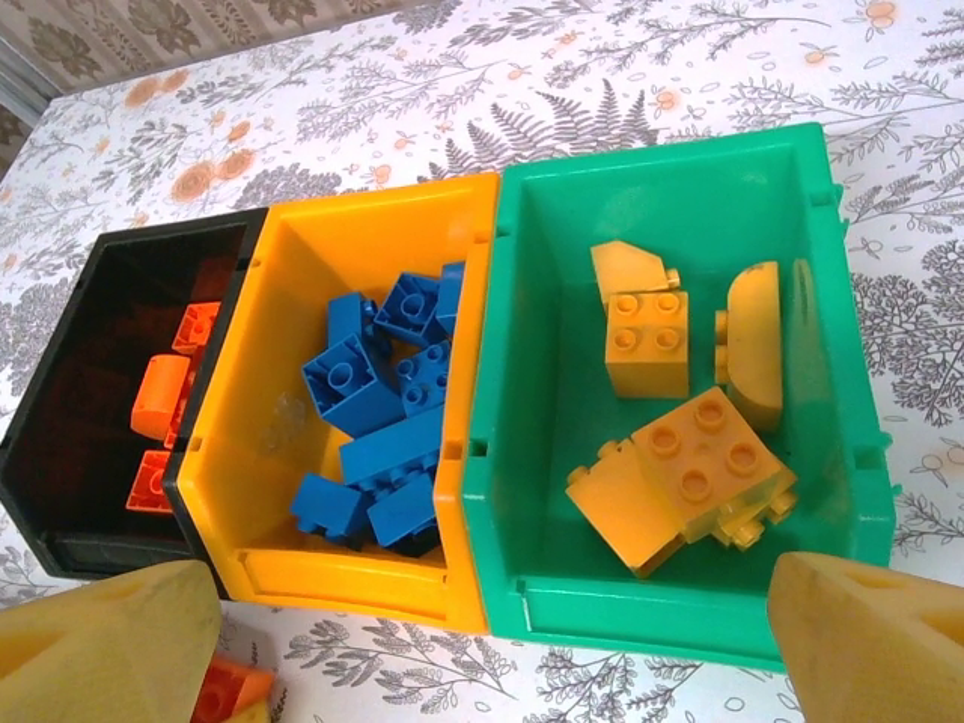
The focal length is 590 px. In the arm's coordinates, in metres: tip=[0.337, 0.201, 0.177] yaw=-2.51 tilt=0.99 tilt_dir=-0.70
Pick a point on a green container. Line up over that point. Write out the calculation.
Green container: at (663, 625)
Where the gripper would land: (618, 636)
Gap right in the picture: about 0.015 m
Gap up in the picture: about 0.002 m
Picture right, in the arm's axes = (cos(yaw), sin(yaw)) = (cos(-2.51), sin(-2.51)) = (-0.807, -0.590)
Picture up, in the arm's axes = (-sin(yaw), cos(yaw)) = (0.590, -0.807)
Move = gap right * picture right + gap up * picture up = 0.015 * (-0.807, -0.590) + 0.002 * (0.590, -0.807) = (-0.011, -0.010) m
Target = tip + move = (0.337, 0.201) + (-0.011, -0.010) = (0.326, 0.191) m
Distance to move = sqrt((-0.011)^2 + (-0.010)^2) = 0.015 m
Lined up before the move (within 0.02 m)? 0.015 < 0.02, so yes
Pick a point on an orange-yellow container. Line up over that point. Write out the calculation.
Orange-yellow container: at (332, 580)
Where the gripper would land: (618, 636)
Gap right in the picture: about -0.109 m
Gap up in the picture: about 0.024 m
Picture right, in the arm's axes = (cos(yaw), sin(yaw)) = (cos(-2.51), sin(-2.51)) = (-0.807, -0.590)
Picture up, in the arm's axes = (-sin(yaw), cos(yaw)) = (0.590, -0.807)
Move = gap right * picture right + gap up * picture up = -0.109 * (-0.807, -0.590) + 0.024 * (0.590, -0.807) = (0.102, 0.045) m
Target = tip + move = (0.337, 0.201) + (0.102, 0.045) = (0.439, 0.246) m
Distance to move = sqrt(0.102^2 + 0.045^2) = 0.111 m
Lined up before the move (within 0.02 m)? 0.111 >= 0.02, so no
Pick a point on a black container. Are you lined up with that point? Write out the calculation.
Black container: at (61, 452)
Where the gripper would land: (618, 636)
Gap right in the picture: about -0.268 m
Gap up in the picture: about 0.092 m
Picture right, in the arm's axes = (cos(yaw), sin(yaw)) = (cos(-2.51), sin(-2.51)) = (-0.807, -0.590)
Picture up, in the arm's axes = (-sin(yaw), cos(yaw)) = (0.590, -0.807)
Move = gap right * picture right + gap up * picture up = -0.268 * (-0.807, -0.590) + 0.092 * (0.590, -0.807) = (0.271, 0.084) m
Target = tip + move = (0.337, 0.201) + (0.271, 0.084) = (0.608, 0.285) m
Distance to move = sqrt(0.271^2 + 0.084^2) = 0.284 m
Lined up (within 0.02 m)? 0.284 >= 0.02, so no
